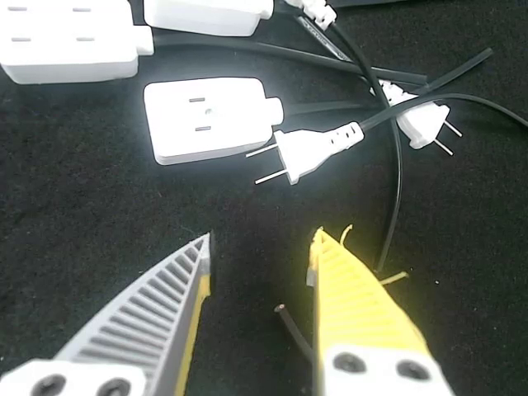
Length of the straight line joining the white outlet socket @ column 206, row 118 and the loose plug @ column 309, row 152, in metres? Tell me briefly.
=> The distance is about 0.047 m.
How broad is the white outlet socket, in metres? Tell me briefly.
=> Close to 0.032 m.
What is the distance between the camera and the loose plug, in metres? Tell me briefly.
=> Somewhere near 0.164 m.
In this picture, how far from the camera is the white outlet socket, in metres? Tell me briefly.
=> The depth is 0.150 m.
